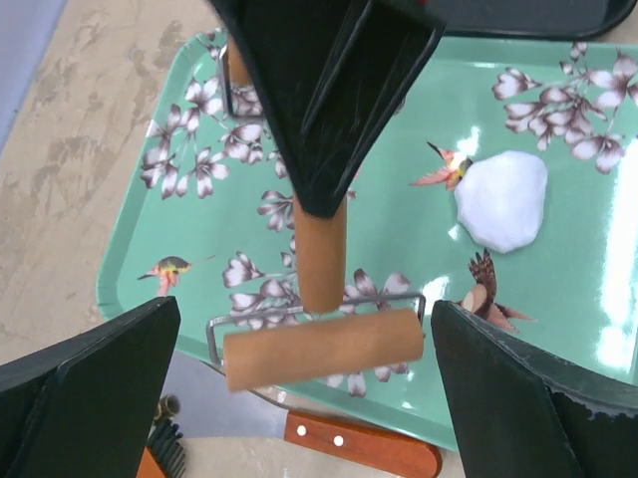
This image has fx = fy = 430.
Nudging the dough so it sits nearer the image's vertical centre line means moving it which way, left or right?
left
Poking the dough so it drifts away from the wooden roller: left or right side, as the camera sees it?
left
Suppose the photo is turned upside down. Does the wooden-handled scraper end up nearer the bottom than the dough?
no
